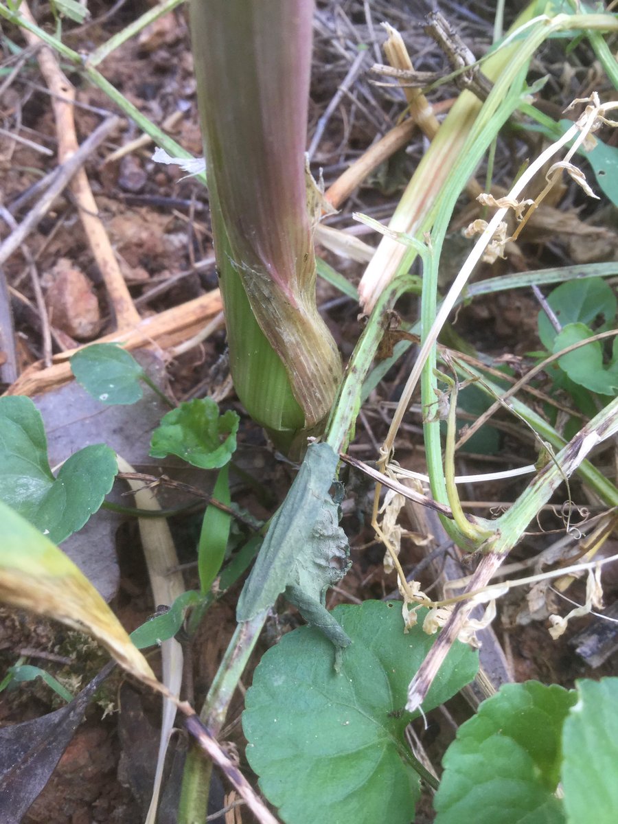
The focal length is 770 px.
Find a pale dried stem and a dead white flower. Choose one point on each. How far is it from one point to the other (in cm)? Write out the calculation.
Pale dried stem: pixel (375, 157), depth ≈ 25.1 cm
Dead white flower: pixel (584, 608), depth ≈ 15.9 cm
Gap in the image plane ≈ 12.9 cm
Depth gap = 25.1 - 15.9 = 9.2 cm
Distance = √(gap in the image plane² + depth gap²) = √(12.9² + 9.2²) = 15.8 cm
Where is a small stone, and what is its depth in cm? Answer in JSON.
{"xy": [71, 301], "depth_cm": 25.2}
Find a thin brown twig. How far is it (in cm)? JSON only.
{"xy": [192, 491], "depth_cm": 19.6}
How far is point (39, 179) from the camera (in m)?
0.276
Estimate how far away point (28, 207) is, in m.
0.268
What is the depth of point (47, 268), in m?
0.263
